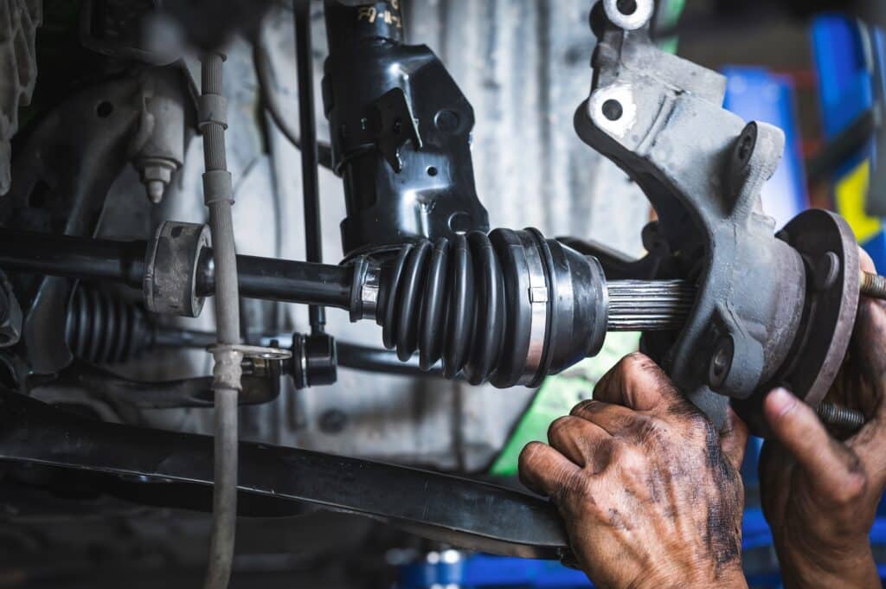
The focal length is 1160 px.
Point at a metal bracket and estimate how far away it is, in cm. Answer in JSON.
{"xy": [699, 209], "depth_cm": 68.0}
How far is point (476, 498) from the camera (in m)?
0.715
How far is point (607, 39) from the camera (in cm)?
70.1
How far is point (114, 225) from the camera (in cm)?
93.1
